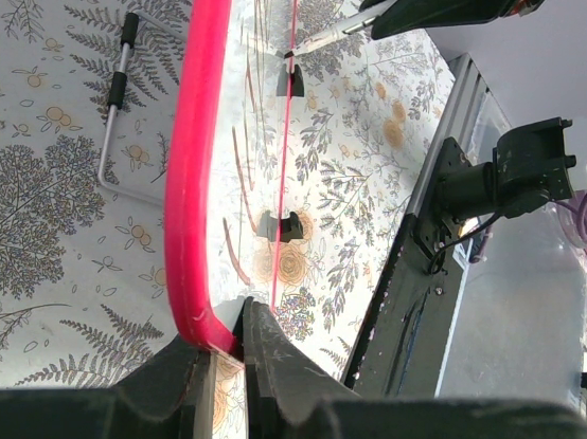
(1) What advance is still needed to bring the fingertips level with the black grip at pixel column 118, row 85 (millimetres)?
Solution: 225 mm
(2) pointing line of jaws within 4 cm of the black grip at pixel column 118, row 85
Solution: no
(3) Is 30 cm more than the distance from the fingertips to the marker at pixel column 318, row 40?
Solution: yes
